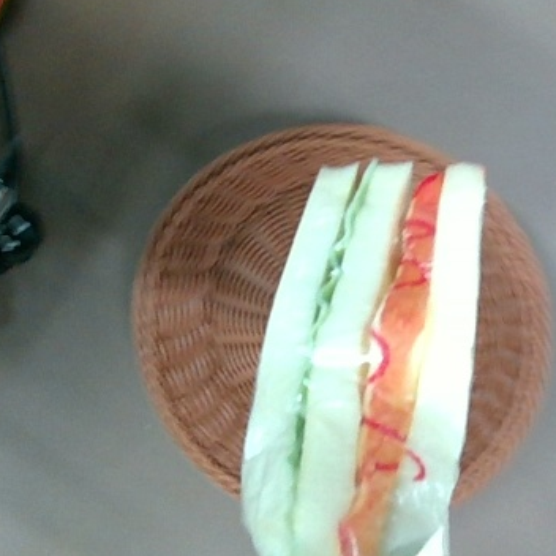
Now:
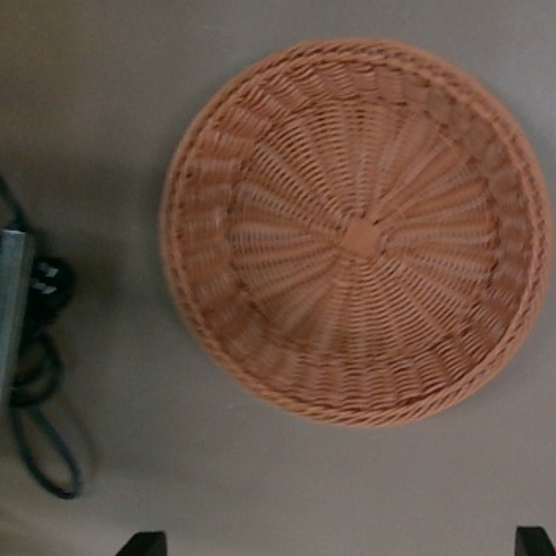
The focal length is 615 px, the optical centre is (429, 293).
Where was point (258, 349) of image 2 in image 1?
[197, 391]
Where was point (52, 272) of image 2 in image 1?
[22, 227]
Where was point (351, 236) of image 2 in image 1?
hidden
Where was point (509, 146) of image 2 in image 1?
[529, 311]
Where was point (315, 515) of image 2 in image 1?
out of view
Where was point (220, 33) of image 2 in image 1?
[294, 72]
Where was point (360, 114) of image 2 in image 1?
hidden
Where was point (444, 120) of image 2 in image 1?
hidden
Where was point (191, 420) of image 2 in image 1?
[101, 425]
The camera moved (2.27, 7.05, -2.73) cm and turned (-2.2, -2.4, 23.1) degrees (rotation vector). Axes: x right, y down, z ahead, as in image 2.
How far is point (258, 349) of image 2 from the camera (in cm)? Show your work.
Match in image 1: (197, 391)
Lens distortion: small
With the camera's turn undone = (197, 391) rotated by (2.2, 2.4, -23.1) degrees = (278, 443)
Disparity in y = 443 - 349 = 94 px
Pixels from centre = 443 - 293 = 150 px
Depth = (focal length × move down - pixels from centre × move ahead) / disparity = (615 × 7.05 - 150 × (-2.73)) / 94 = (4335.75 - (-409.5)) / 94 = 4745.25 / 94 = 50.5 cm
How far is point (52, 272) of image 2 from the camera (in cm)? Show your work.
Match in image 1: (22, 227)
Lens distortion: small
With the camera's turn undone = (22, 227) rotated by (2.2, 2.4, -23.1) degrees = (59, 362)
Disparity in y = 362 - 272 = 90 px
Pixels from centre = 362 - 293 = 69 px
Depth = (focal length × move down - pixels from centre × move ahead) / disparity = (615 × 7.05 - 69 × (-2.73)) / 90 = (4335.75 - (-188.37)) / 90 = 4524.12 / 90 = 50.3 cm
